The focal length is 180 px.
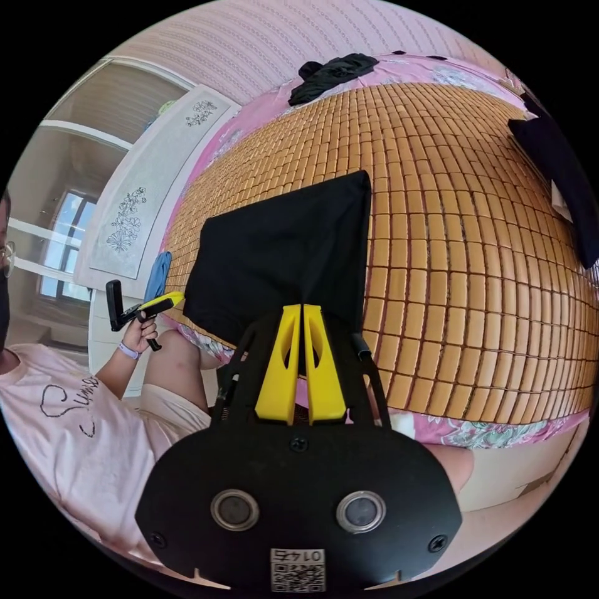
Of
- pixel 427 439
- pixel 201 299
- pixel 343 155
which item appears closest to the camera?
pixel 427 439

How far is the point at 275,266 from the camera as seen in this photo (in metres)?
0.253

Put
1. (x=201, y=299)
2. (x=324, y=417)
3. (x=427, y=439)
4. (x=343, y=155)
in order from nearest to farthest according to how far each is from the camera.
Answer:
(x=324, y=417) < (x=427, y=439) < (x=343, y=155) < (x=201, y=299)

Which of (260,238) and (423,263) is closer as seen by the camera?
(423,263)

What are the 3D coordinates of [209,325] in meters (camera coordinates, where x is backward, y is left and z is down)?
(-0.321, 0.179, 0.050)

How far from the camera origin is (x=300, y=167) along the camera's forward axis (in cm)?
29.2

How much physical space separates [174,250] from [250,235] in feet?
1.731

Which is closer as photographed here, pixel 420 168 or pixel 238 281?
pixel 420 168

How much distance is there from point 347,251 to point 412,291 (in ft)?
0.286

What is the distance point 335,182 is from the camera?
220 millimetres

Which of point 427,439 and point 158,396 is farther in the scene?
point 158,396

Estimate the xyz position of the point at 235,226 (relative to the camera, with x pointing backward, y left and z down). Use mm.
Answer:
(-323, 127, -146)

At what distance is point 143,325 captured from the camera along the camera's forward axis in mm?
292

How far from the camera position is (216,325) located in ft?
1.011

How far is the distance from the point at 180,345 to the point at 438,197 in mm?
640

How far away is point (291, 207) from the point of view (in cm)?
25.3

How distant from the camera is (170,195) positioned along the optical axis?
2.508 ft

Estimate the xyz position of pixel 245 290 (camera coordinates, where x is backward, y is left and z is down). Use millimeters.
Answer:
(-278, 88, -15)

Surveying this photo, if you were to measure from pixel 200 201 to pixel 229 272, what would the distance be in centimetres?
48.8

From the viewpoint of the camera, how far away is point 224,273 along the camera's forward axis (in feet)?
1.036

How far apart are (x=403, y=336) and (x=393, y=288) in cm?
5.0

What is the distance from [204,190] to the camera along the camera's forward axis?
1.898ft

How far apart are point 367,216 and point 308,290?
118 millimetres
